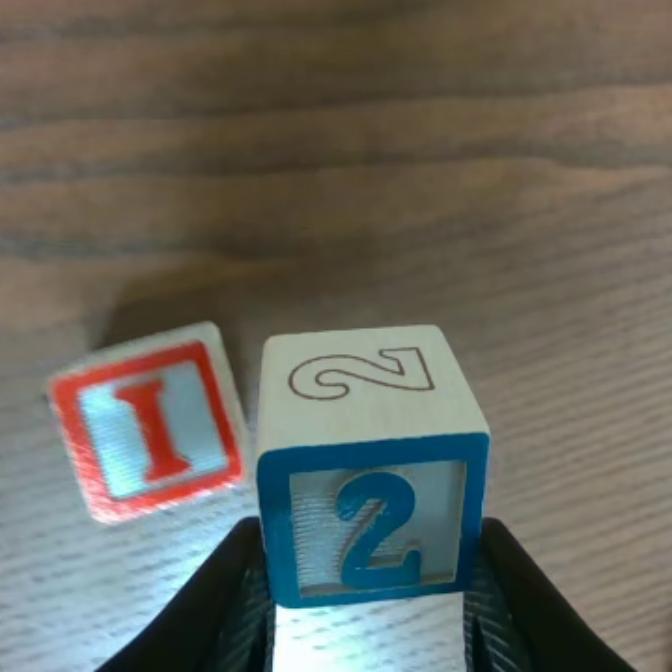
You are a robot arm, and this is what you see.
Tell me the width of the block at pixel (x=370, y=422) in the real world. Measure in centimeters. 2.9 cm
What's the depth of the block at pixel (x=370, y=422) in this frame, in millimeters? 78 mm
